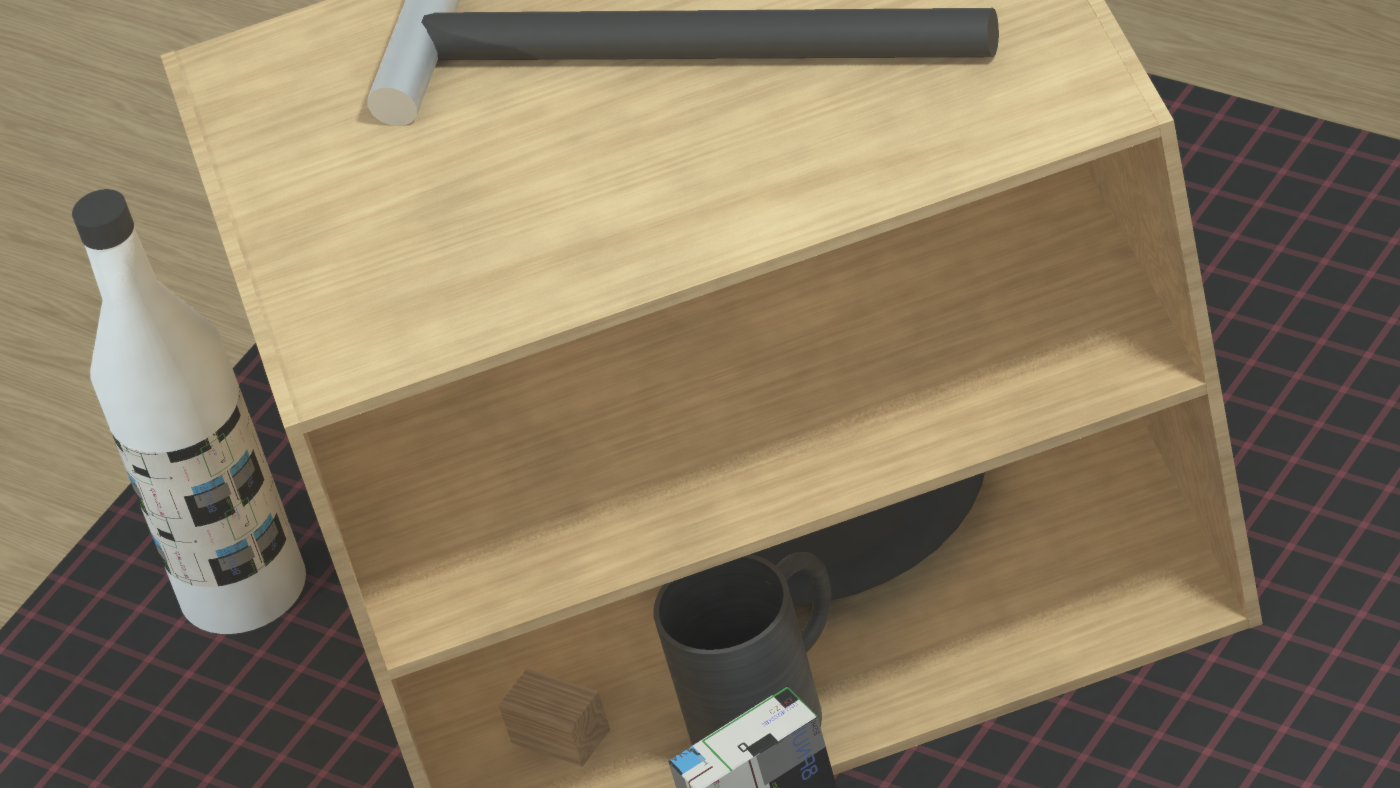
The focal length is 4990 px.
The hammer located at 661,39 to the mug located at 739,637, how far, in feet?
I get 1.2 feet.
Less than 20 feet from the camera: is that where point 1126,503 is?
Yes.
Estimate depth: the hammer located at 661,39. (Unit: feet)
It's roughly 8.4 feet from the lens.
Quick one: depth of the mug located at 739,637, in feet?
About 9.0 feet.
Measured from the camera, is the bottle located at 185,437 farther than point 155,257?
No.
